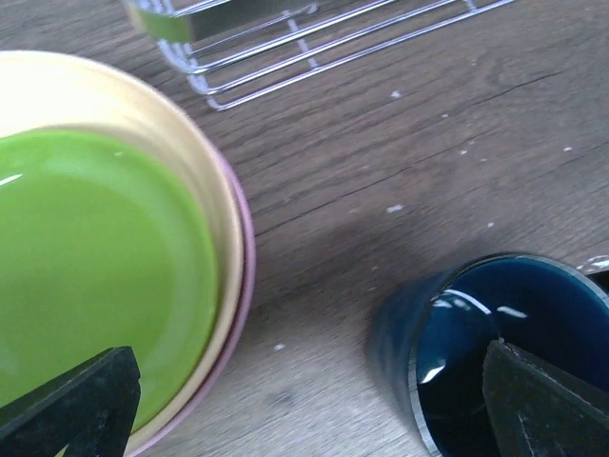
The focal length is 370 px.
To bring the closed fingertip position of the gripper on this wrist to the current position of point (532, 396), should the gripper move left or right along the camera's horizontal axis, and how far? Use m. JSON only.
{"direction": "right", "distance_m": 0.045}

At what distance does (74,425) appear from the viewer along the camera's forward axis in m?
0.071

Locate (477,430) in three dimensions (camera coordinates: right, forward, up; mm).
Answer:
(91, 198, -107)

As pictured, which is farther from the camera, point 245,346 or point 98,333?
point 245,346

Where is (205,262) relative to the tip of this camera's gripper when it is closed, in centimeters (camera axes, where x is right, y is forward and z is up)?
(-5.1, 8.5, 2.0)

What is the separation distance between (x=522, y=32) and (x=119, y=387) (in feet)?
1.038

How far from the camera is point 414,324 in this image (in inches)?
5.41

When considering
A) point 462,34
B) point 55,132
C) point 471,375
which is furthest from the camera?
point 462,34

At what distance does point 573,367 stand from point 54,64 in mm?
277

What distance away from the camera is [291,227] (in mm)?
224

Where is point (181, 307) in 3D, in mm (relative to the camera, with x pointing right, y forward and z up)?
(-62, 181, -37)

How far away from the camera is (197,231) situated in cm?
18.2

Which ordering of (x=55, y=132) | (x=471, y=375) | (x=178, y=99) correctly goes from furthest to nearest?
(x=178, y=99) → (x=471, y=375) → (x=55, y=132)

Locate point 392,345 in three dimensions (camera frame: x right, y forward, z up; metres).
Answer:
(0.035, 0.156, -0.048)

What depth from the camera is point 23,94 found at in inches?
7.26

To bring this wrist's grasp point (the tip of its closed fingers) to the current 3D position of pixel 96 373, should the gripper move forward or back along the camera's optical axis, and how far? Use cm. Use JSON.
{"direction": "back", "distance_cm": 1.8}

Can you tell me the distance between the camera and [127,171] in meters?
0.183

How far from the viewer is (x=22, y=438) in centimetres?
5.9

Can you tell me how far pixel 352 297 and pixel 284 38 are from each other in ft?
0.578

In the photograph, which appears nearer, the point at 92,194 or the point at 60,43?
the point at 92,194

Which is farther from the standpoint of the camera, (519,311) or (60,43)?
(60,43)

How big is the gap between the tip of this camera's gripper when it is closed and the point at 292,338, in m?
0.119

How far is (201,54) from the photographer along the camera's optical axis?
244 millimetres

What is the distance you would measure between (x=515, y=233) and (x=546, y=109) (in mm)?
92

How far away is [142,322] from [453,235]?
0.596 feet

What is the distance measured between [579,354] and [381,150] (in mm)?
148

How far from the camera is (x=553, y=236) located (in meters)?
0.232
